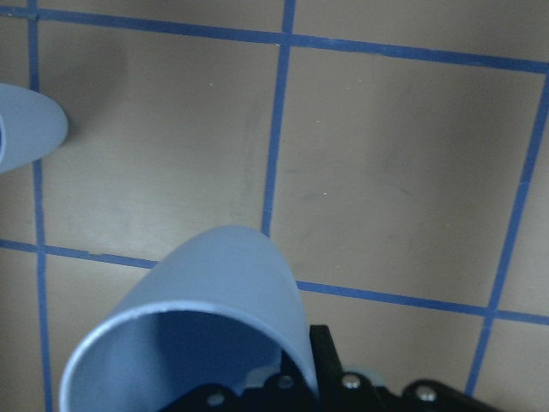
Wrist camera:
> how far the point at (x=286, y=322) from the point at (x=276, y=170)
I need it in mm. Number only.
270
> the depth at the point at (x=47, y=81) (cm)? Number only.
38.8
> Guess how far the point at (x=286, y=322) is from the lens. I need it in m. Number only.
0.128
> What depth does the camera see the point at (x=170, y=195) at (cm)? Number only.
40.6
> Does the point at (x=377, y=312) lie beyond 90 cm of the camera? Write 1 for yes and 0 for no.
0
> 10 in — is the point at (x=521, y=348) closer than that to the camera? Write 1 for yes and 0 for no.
0
